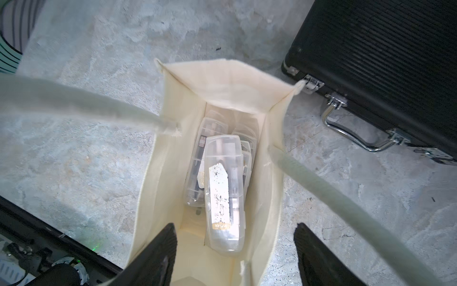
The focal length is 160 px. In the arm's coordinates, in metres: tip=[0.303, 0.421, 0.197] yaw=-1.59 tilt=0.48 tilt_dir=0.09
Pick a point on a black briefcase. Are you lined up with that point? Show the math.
Black briefcase: pixel (372, 54)
Where the gripper would land: (237, 186)
Error right in the image ~ 0.180 m
Error up in the image ~ 0.164 m
Image right, in the arm's axes = (cos(yaw), sin(yaw)) = (cos(-1.59), sin(-1.59)) = (-0.019, -1.000)
Image up, in the arm's axes = (-sin(yaw), cos(yaw)) = (1.000, -0.019)
Move = error right * image right + error up * image up = 0.180 * (-0.019, -1.000) + 0.164 * (1.000, -0.019) = (0.161, -0.183) m
Target = tip + move = (0.303, 0.421) + (0.161, -0.183) = (0.464, 0.238) m
Length of the move = sqrt(0.161**2 + (-0.183)**2) = 0.244 m
Lined up (within 0.02 m)? 0.244 >= 0.02, so no
